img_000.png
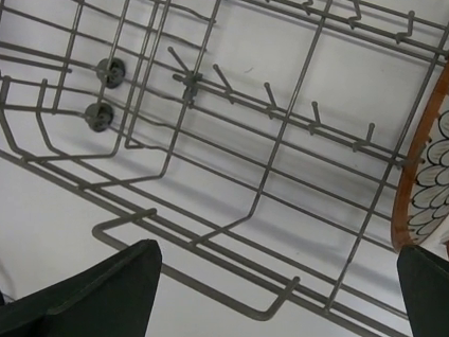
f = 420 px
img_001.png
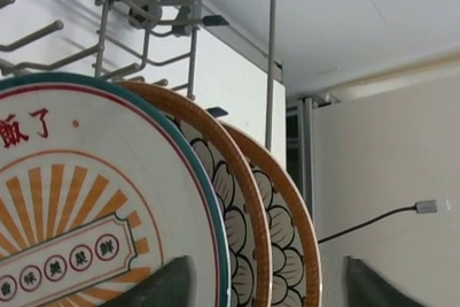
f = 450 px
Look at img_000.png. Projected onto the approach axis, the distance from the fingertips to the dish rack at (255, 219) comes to 19.5 cm.
